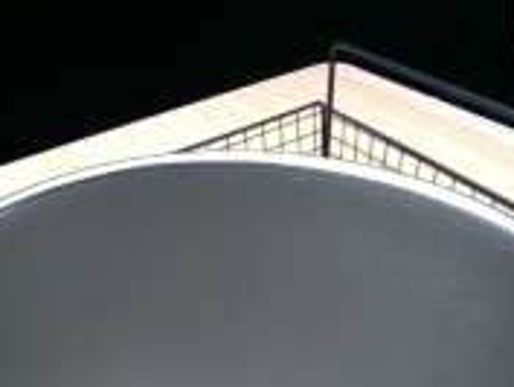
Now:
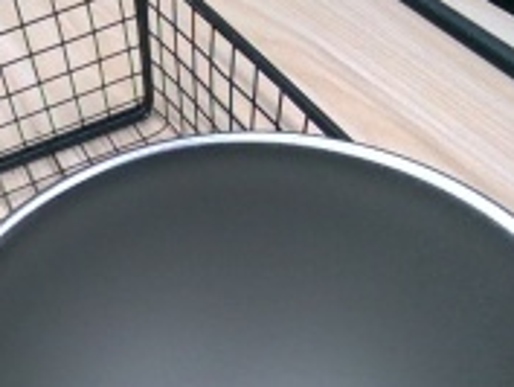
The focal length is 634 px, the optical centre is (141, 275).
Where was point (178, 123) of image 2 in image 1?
hidden
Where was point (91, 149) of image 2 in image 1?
hidden
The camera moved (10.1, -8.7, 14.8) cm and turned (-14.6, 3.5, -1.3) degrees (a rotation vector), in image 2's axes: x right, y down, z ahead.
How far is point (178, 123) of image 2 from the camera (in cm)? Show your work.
Same point in image 1: hidden, so can't triangulate
Depth by eye ≈ 27.8 cm
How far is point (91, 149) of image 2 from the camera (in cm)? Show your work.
Same point in image 1: hidden, so can't triangulate
Depth by eye ≈ 27.2 cm
